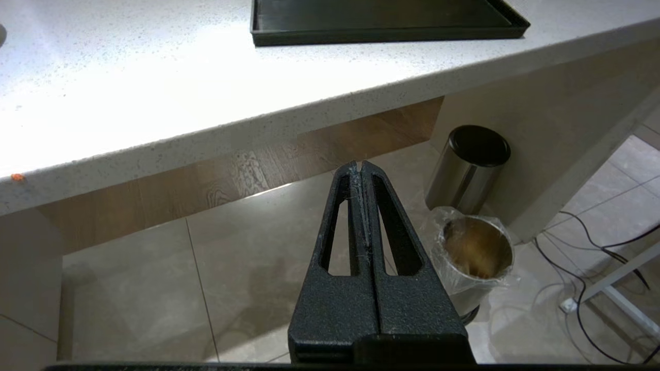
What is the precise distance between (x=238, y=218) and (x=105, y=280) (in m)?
0.464

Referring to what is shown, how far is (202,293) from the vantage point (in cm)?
106.3

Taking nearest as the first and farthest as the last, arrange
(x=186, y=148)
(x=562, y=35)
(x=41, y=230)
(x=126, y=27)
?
1. (x=186, y=148)
2. (x=126, y=27)
3. (x=562, y=35)
4. (x=41, y=230)

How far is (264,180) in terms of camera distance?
1411 millimetres

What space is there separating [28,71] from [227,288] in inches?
34.33

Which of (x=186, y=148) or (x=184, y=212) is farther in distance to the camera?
(x=184, y=212)

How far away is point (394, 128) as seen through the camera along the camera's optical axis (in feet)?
5.493

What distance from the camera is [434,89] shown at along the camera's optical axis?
1.272ft

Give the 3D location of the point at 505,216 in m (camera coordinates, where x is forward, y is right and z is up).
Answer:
(1.285, 0.674, -0.097)

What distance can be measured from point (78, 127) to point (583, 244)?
153.0 centimetres

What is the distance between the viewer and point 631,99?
784 millimetres

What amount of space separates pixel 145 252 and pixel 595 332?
1.484m

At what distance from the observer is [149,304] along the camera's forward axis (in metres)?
1.033

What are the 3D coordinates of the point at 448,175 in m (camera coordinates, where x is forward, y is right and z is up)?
(1.175, 0.416, 0.055)

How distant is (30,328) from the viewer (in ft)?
2.672

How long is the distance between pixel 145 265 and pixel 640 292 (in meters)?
1.668

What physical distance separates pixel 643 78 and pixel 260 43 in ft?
2.878

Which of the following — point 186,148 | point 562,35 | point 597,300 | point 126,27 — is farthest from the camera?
point 597,300

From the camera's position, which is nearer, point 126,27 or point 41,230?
point 126,27

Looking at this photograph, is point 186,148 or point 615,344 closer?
point 186,148

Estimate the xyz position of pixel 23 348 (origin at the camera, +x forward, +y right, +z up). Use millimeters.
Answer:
(770, -703, -360)

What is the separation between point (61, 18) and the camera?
404 mm

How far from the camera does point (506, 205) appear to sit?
1.257 m
